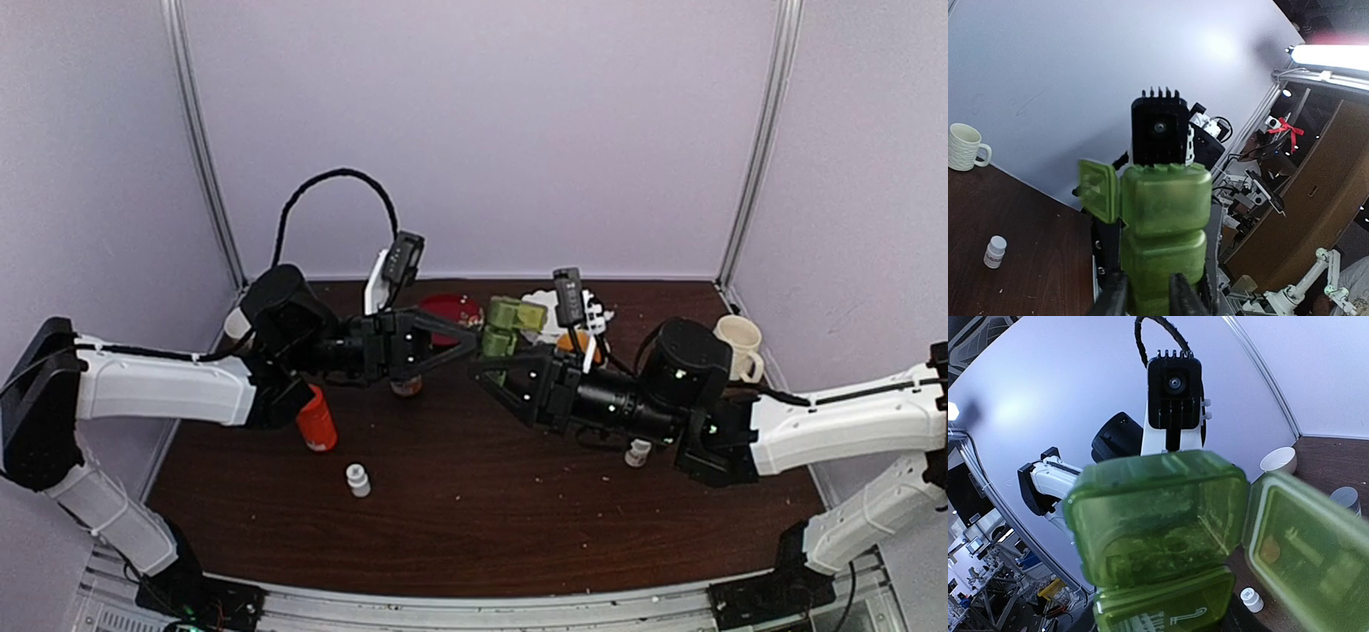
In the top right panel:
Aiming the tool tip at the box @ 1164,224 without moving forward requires 6 millimeters to the right and 24 millimeters up.
